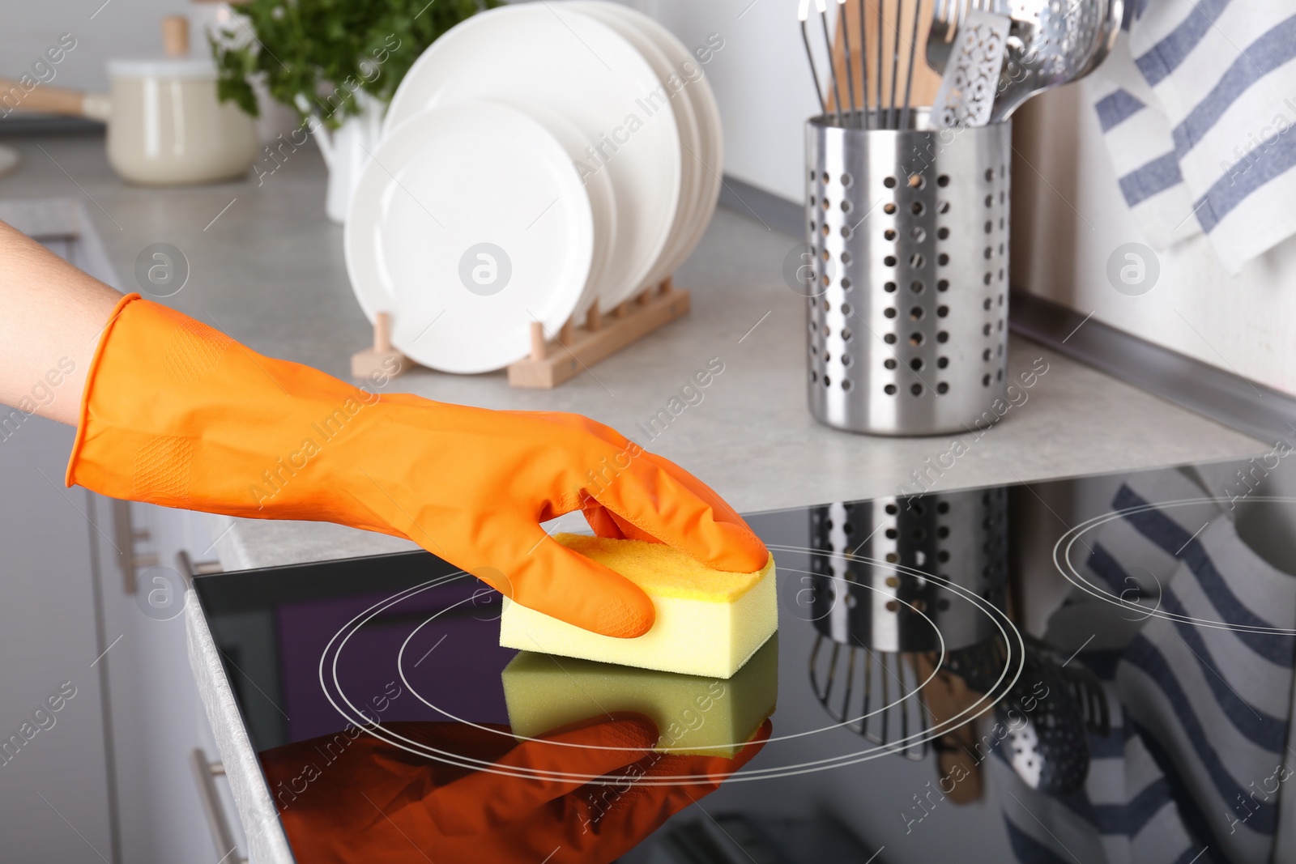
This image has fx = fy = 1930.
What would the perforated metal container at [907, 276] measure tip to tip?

Approximately 6.6 inches

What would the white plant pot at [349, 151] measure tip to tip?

Approximately 4.2 inches

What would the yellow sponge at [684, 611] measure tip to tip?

Approximately 4.2 inches

